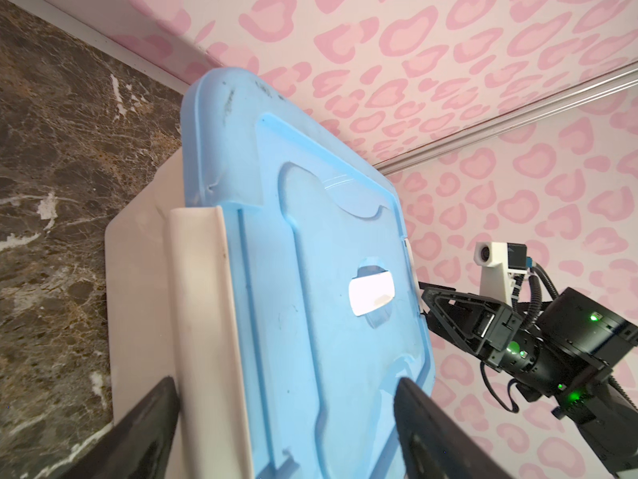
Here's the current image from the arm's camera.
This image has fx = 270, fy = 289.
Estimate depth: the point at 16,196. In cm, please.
16.5
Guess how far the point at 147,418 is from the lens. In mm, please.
70
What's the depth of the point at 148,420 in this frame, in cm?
6.9
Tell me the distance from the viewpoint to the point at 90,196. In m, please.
0.206
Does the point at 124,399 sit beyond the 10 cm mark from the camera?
Yes
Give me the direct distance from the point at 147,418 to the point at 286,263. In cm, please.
7.7
